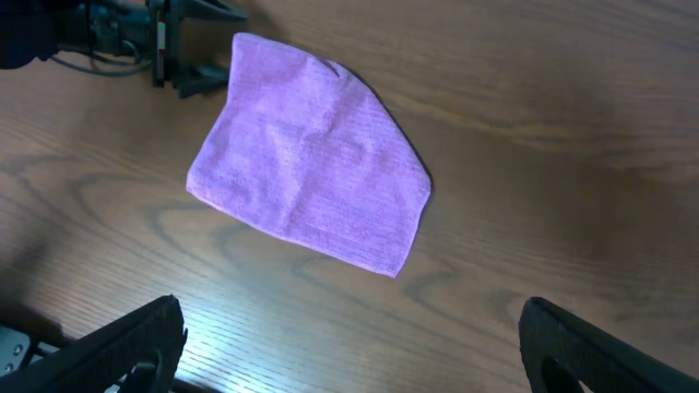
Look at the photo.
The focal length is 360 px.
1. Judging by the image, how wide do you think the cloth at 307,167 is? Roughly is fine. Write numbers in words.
Twenty-eight centimetres
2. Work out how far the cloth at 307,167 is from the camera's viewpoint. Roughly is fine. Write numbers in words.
Forty-four centimetres
